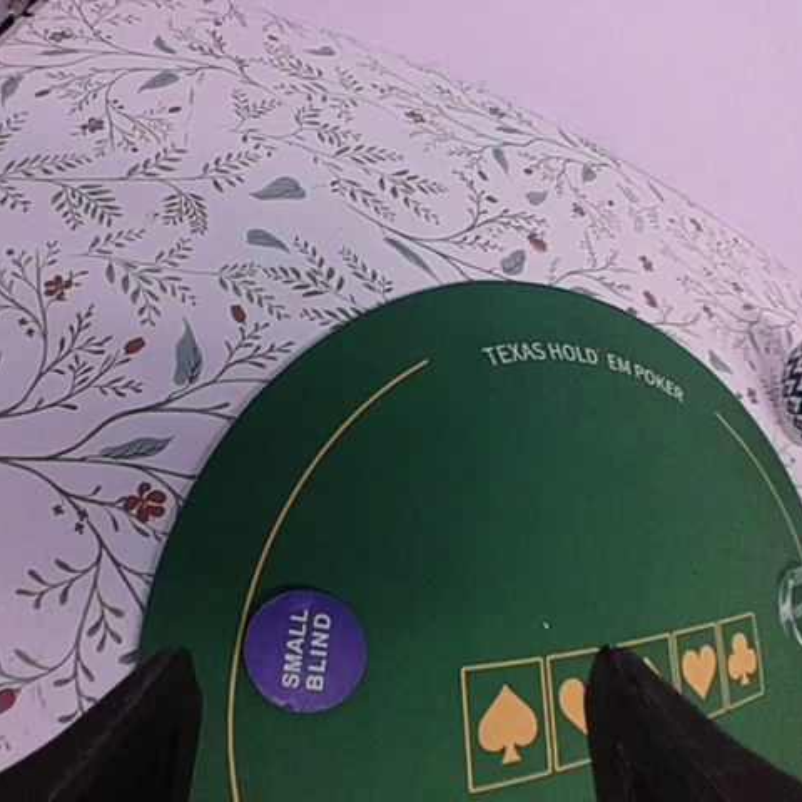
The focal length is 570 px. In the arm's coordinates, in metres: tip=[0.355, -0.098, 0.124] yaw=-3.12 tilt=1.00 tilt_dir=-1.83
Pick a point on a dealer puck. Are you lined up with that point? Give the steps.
Dealer puck: at (304, 650)
Going straight down, the gripper lands at: (269, 676)
Offset right in the image ~ 0.013 m
Offset up in the image ~ 0.011 m
Image right, in the arm's axes = (cos(yaw), sin(yaw)) = (cos(-3.12), sin(-3.12)) = (-1.000, -0.022)
Image up, in the arm's axes = (-sin(yaw), cos(yaw)) = (0.022, -1.000)
Move = offset right * image right + offset up * image up = 0.013 * (-1.000, -0.022) + 0.011 * (0.022, -1.000) = (-0.013, -0.011) m
New position = tip + move = (0.355, -0.098) + (-0.013, -0.011) = (0.342, -0.109) m
Length of the move = sqrt((-0.013)**2 + (-0.011)**2) = 0.017 m
Lined up (within 0.02 m)? 0.017 < 0.02, so yes
